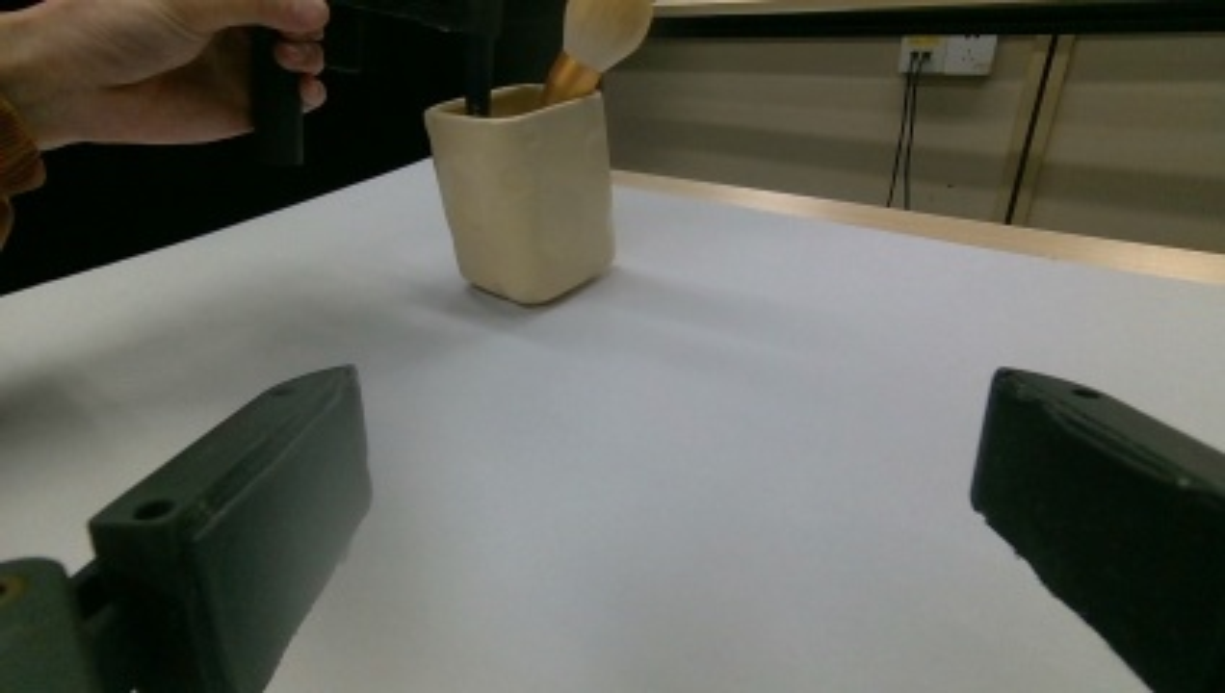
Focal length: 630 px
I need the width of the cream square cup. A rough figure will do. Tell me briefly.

About 0.10 m across.

